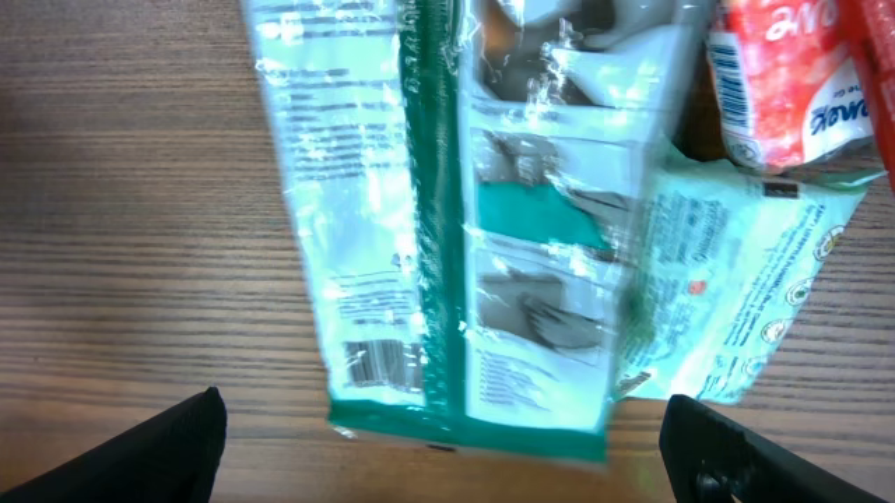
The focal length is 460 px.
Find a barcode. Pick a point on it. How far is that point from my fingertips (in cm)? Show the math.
Where the fingertips would meet: at (442, 416), depth: about 9.5 cm
Barcode: at (722, 53), depth: about 12.7 cm
Ahead = object depth - fingertip depth = 12.7 - 9.5 = 3.2 cm
Right of the fingertips: about 7.9 cm
Down from the fingertips: about -9.0 cm
Total distance = sqrt(ahead^2 + right^2 + down^2) = sqrt(3.2^2 + 7.9^2 + (-9.0)^2) = 12.4 cm
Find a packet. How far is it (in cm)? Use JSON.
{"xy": [788, 85], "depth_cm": 12.6}
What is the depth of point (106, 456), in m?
0.065
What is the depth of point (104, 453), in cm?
6.6
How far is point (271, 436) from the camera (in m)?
0.268
